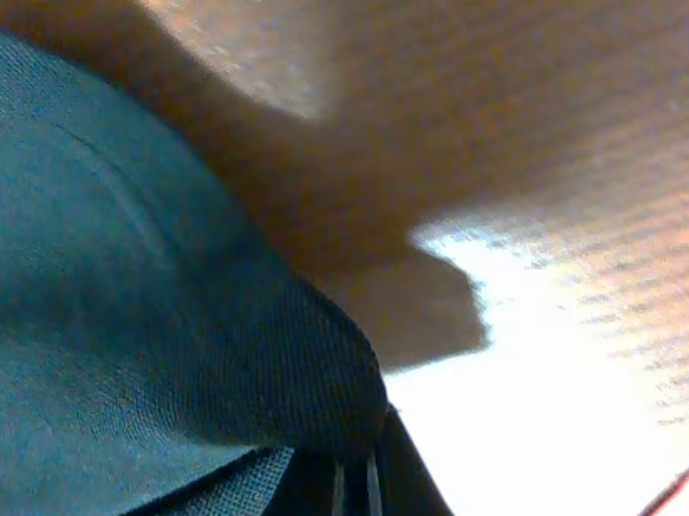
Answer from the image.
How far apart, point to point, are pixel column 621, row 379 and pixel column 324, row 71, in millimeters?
Approximately 95 millimeters.

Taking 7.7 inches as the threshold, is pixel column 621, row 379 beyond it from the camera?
No.

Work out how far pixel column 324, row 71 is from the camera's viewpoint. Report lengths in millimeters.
Approximately 106 millimeters.

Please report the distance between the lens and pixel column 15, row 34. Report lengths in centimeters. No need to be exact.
Approximately 11 centimeters.

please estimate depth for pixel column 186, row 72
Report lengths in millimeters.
Approximately 111 millimeters.

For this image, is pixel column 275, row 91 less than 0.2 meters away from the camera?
Yes.

